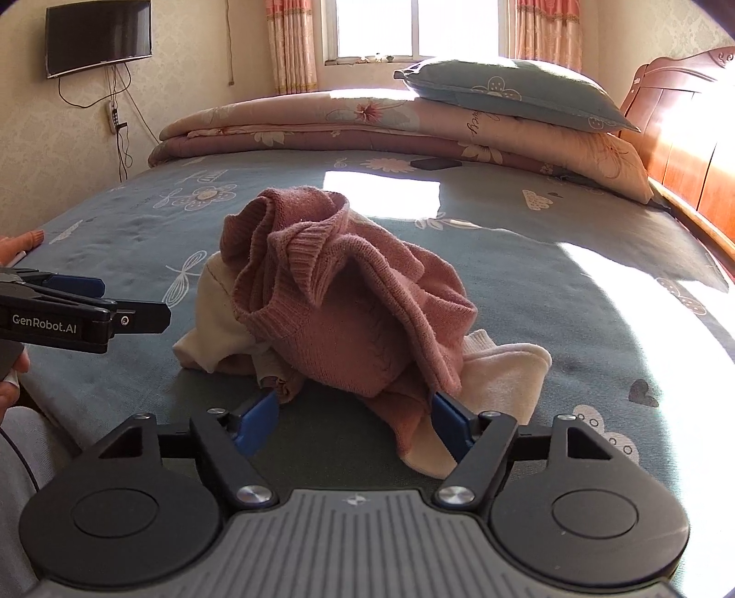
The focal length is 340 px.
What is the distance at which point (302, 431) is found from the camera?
0.826 ft

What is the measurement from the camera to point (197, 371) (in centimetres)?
30.2

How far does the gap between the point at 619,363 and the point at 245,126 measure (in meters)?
1.336

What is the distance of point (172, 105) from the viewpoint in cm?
171.3

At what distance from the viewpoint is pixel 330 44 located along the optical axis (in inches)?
83.21

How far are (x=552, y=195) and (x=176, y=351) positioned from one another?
80.7 cm

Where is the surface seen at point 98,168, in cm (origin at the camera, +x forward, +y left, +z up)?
(136.8, 142.6, 82.1)

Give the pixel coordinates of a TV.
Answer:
(98, 34)

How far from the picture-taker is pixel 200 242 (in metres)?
0.519

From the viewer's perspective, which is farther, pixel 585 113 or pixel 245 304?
pixel 585 113

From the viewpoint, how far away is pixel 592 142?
28.48 inches

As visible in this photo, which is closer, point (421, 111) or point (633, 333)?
point (633, 333)

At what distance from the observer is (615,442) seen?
21.2 cm

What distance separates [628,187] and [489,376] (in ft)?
3.027

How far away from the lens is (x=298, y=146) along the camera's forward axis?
1.073 metres

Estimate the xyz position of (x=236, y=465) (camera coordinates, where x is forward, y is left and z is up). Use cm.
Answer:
(6.7, 2.6, -3.2)

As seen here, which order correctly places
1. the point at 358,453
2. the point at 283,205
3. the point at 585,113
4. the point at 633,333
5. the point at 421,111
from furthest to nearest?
the point at 421,111 → the point at 585,113 → the point at 633,333 → the point at 358,453 → the point at 283,205

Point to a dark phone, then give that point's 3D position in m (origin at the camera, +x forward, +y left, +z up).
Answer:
[437, 163], at (0.858, -0.223, 0.417)

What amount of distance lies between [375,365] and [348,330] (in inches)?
1.42
